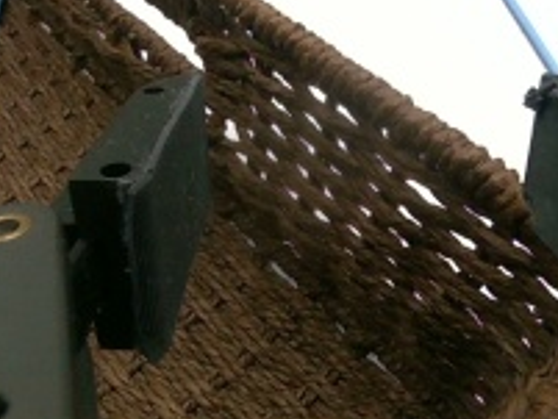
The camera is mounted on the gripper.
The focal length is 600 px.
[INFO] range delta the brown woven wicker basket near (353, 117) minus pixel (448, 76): -14.7 centimetres
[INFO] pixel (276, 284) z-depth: 23.9 centimetres
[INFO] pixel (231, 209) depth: 25.2 centimetres
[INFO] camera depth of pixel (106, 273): 8.3 centimetres
